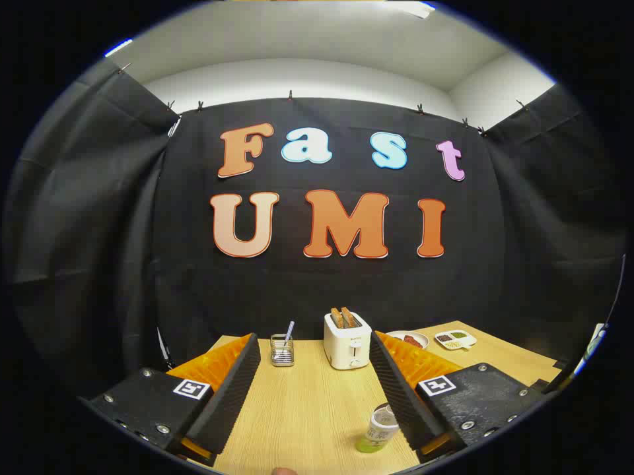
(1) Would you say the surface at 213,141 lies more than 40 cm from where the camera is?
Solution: Yes
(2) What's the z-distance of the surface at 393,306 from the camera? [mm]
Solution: Approximately 877 mm.
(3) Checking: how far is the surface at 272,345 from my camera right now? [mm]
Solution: Estimated at 576 mm.
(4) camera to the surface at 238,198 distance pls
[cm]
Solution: About 85.2 cm from the camera.
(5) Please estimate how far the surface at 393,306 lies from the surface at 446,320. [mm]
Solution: It's about 365 mm.
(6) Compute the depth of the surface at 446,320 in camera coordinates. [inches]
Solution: The surface at 446,320 sits about 35.5 in away.
